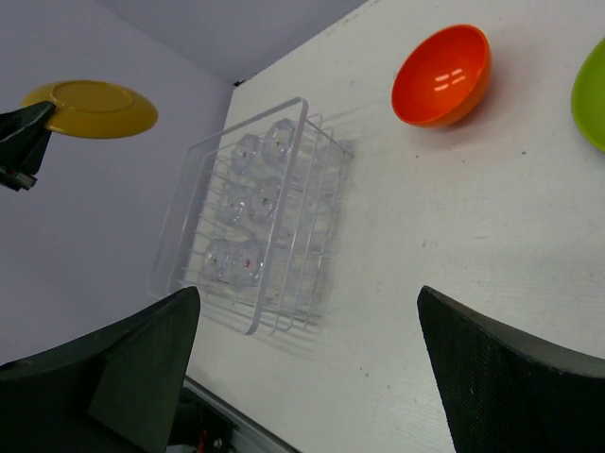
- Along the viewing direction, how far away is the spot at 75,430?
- about 7.0 cm
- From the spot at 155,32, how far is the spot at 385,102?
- about 64.7 cm
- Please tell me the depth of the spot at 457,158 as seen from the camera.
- about 40.7 cm
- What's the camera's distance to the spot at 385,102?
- about 51.9 cm
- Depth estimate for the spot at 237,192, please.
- about 54.2 cm
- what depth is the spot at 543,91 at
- about 35.4 cm
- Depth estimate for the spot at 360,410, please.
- about 41.2 cm
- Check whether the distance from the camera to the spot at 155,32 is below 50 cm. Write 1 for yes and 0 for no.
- 0
